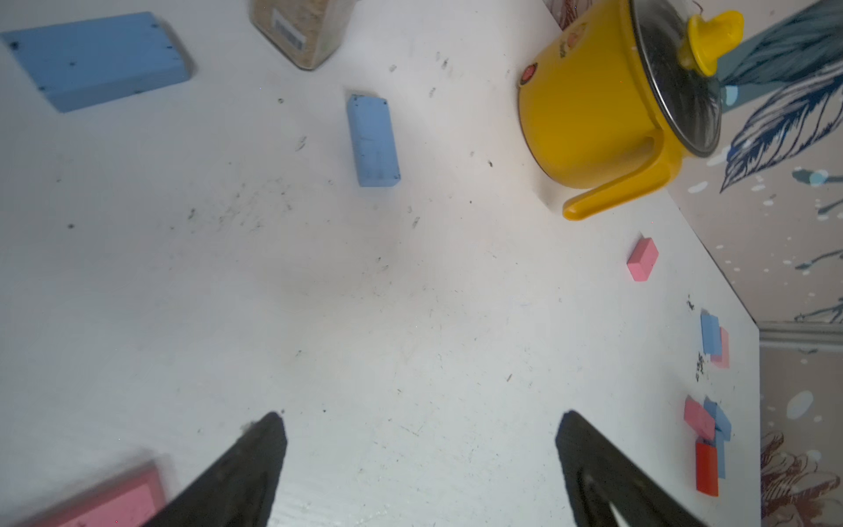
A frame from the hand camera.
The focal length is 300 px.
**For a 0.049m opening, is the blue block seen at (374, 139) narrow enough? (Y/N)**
Y

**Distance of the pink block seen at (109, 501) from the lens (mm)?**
127mm

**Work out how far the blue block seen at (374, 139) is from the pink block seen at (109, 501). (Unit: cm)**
22.4cm

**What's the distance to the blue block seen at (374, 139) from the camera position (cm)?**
21.6cm

